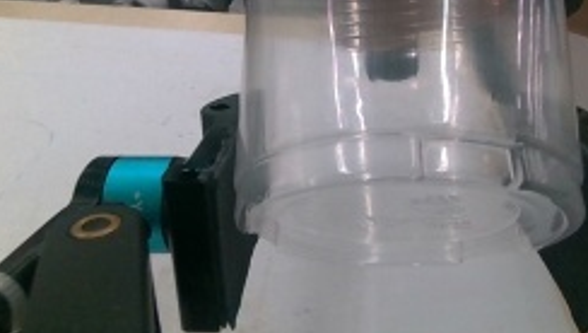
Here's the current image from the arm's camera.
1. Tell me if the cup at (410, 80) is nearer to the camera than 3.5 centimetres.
no
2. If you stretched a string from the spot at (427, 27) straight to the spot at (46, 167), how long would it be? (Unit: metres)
approx. 0.31 metres
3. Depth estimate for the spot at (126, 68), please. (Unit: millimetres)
approx. 457 millimetres
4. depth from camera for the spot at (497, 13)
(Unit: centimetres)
approx. 7 centimetres
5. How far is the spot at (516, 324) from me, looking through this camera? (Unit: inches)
approx. 9 inches
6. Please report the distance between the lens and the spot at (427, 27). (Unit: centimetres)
approx. 7 centimetres
